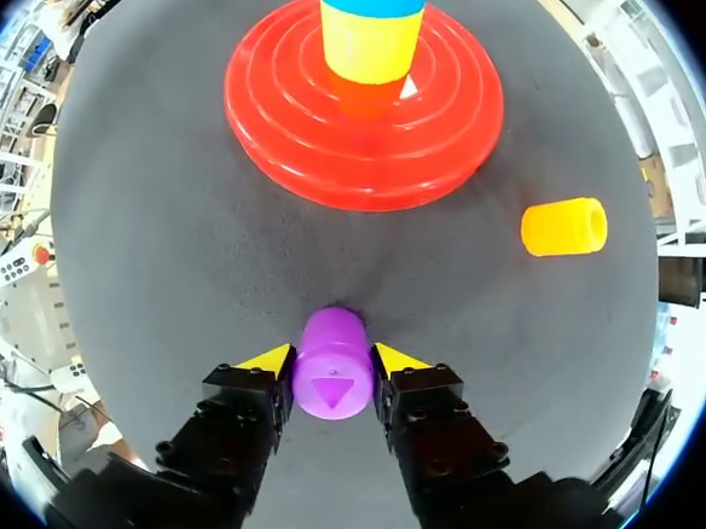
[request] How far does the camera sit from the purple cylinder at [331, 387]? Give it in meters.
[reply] It's roughly 0.080 m from the lens.
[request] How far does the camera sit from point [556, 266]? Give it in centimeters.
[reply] About 13.5 cm from the camera.
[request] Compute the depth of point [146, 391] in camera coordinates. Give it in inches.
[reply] It's 5.5 in away.
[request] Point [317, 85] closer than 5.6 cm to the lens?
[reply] nope
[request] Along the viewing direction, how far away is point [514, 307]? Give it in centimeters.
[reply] The camera is 13.6 cm from point [514, 307].
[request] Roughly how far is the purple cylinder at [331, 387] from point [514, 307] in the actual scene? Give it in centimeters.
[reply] 12.3 cm
